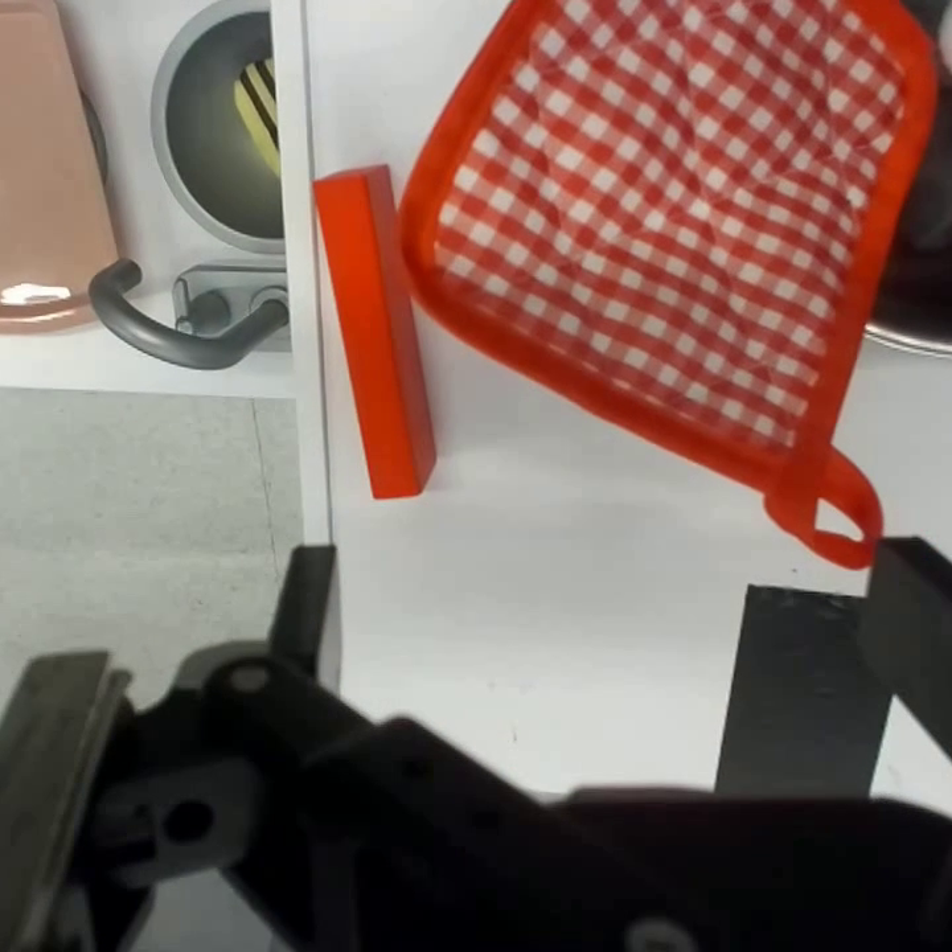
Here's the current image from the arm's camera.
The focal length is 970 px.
Between the red-and-white checked pot holder and the red rectangular block, the one closer to the camera is the red-and-white checked pot holder.
Tip to tip, the red rectangular block measures about 0.089 m.
